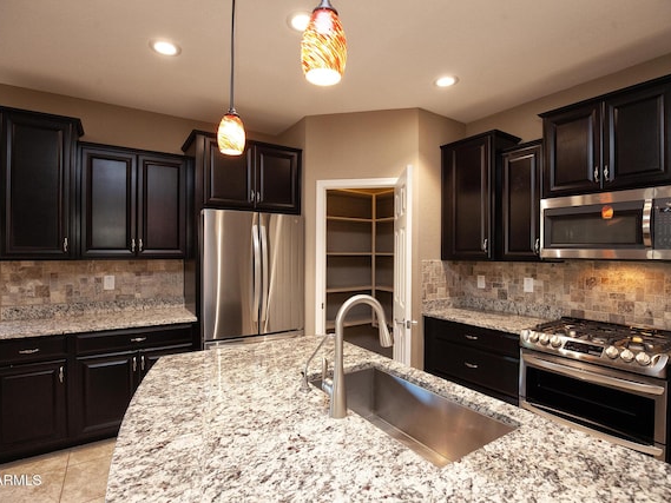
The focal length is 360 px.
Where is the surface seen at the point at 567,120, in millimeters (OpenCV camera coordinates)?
(1631, -919, 2508)

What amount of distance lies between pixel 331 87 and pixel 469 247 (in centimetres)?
181

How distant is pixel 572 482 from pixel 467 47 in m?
2.37

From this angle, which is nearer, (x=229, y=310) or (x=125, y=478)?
(x=125, y=478)

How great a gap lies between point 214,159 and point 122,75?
858 mm

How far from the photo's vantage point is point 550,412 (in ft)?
7.48

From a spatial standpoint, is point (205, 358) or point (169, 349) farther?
point (169, 349)

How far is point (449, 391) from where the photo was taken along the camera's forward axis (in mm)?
1363

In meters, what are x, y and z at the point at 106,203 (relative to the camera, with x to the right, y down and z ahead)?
(-1.87, -0.39, 2.90)

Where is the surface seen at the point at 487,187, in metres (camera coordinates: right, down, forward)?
(1.31, -0.55, 3.07)

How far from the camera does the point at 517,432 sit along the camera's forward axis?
1051 millimetres

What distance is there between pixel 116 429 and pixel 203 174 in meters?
2.10

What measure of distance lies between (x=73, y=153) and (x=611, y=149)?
3.81 metres

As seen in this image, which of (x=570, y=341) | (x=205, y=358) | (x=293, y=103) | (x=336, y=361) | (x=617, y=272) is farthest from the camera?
(x=293, y=103)

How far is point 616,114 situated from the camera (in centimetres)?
228

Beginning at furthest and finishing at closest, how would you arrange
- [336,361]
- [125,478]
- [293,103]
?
[293,103], [336,361], [125,478]

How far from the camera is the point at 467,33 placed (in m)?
2.15

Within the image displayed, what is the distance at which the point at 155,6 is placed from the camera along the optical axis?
1905 millimetres

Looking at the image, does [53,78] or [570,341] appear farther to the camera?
[53,78]

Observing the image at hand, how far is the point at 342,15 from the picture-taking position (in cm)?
198

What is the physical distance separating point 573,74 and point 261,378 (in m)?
2.99

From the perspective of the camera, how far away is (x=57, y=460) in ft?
8.16

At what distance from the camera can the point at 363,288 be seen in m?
4.58
